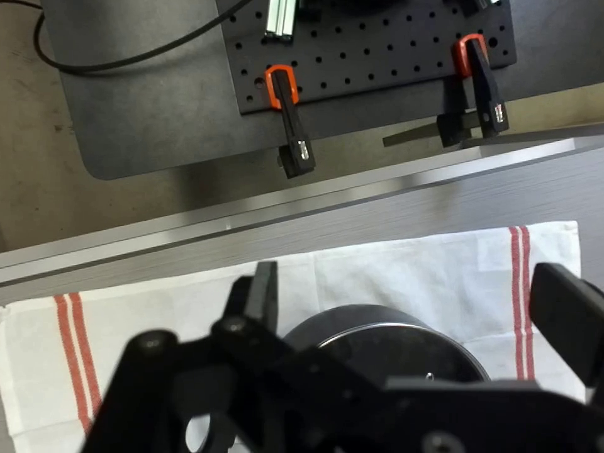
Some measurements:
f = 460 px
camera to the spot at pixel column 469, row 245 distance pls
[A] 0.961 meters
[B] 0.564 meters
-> [B]
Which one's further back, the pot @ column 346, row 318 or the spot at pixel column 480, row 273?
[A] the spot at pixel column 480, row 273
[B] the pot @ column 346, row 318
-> [A]
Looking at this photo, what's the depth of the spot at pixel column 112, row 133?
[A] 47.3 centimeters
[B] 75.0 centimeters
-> [A]
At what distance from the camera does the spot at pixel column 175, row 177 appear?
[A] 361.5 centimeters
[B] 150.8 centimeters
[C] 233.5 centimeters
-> [B]
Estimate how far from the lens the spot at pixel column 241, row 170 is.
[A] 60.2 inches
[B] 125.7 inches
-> [A]
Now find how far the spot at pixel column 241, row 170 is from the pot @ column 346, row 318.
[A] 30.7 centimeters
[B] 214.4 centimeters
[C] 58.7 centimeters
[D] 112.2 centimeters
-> [D]
